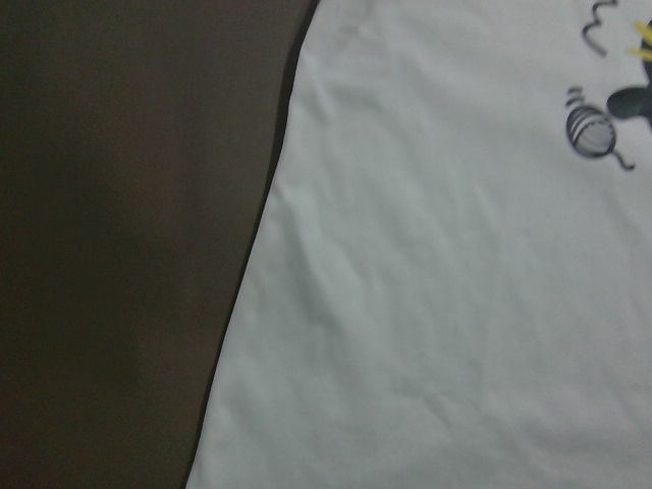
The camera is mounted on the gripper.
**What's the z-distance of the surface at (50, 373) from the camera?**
19.9 centimeters

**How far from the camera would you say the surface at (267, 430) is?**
21.5 centimeters

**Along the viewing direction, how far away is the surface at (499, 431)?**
23.8 centimeters

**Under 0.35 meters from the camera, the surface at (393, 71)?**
Yes

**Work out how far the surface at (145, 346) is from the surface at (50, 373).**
3.9 centimeters

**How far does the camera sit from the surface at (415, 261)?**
23.3 centimeters

